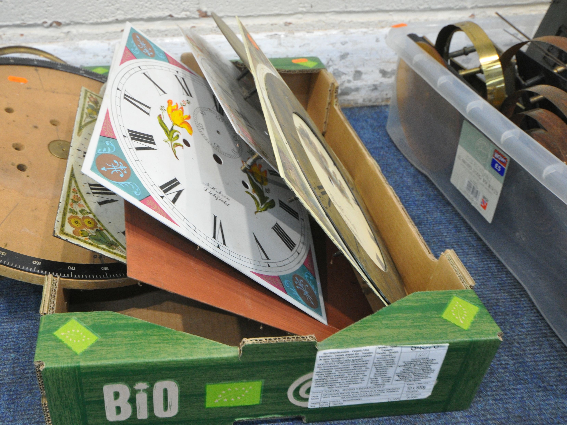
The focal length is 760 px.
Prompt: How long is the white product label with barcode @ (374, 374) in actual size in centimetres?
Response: 11.1 centimeters

